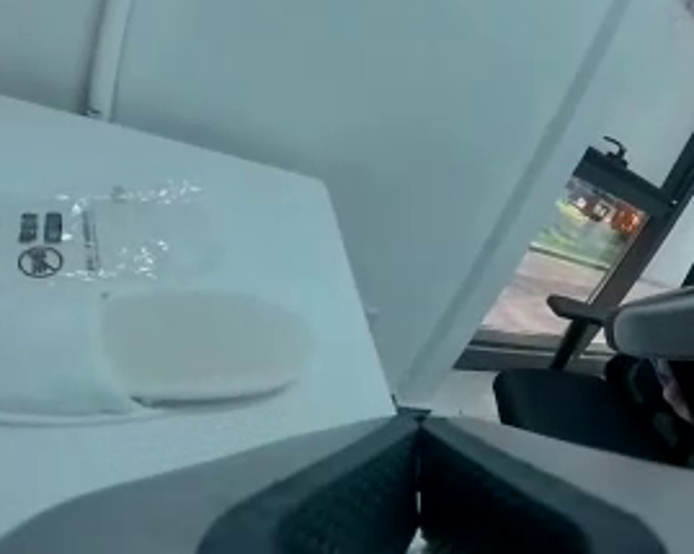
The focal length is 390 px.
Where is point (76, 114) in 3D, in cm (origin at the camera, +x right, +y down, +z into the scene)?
(-46.2, -25.6, 57.1)

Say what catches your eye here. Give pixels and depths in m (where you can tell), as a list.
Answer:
- bag (11, 235)
- slipper (101, 354): 0.246 m

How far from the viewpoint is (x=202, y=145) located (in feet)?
2.326

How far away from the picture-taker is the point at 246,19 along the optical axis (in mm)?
588

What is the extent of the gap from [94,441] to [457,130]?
780mm

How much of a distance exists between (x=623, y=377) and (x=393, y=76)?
1.127 metres

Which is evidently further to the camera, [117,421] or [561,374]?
[561,374]

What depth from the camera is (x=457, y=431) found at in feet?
0.334

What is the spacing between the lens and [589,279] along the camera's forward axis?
175.5 cm

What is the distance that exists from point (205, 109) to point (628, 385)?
136.1cm

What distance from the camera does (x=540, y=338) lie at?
182.1 cm

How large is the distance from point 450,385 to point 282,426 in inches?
57.28

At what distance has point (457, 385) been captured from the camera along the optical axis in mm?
1624

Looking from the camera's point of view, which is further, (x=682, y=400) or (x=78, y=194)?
(x=78, y=194)

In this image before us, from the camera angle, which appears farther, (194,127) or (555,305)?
(555,305)

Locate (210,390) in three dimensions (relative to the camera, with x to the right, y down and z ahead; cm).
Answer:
(-9.3, 7.7, 26.1)

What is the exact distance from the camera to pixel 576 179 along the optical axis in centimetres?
125.5

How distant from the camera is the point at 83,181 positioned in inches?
17.09
